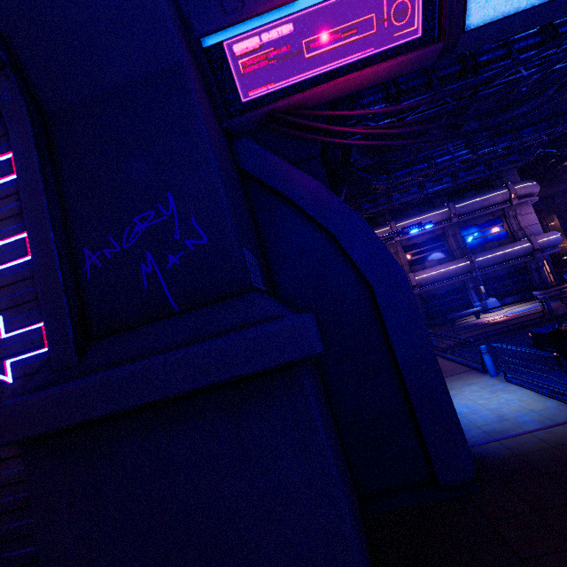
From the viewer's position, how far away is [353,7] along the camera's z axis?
5293 millimetres

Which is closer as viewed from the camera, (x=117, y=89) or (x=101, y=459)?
(x=101, y=459)

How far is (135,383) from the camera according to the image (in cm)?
332

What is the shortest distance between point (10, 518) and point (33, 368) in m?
2.07

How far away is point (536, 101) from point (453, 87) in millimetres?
10715

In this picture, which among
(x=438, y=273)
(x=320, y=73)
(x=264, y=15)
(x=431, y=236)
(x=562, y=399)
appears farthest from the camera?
(x=431, y=236)

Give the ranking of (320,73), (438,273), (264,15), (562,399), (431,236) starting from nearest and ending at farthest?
(264,15), (320,73), (562,399), (438,273), (431,236)

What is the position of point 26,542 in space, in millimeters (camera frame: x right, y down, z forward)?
(-3580, 3604, 3943)

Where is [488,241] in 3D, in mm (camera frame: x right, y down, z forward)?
(17419, -3574, 24078)

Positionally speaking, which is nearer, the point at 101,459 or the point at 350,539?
the point at 350,539

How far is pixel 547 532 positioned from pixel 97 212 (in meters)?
8.15

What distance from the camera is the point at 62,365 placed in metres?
3.92

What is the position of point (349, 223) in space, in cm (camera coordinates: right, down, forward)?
(142, -129, 609)

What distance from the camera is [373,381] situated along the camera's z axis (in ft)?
19.8

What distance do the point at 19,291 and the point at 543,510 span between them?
346 inches

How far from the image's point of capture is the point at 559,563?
143 inches

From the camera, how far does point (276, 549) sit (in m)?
3.23

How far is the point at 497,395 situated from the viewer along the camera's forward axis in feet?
27.9

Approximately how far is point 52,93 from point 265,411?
19.5 feet

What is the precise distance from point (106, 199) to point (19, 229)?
1.48m

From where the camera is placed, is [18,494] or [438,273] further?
[438,273]

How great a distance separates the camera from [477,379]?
398 inches

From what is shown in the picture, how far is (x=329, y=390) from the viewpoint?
6113 mm
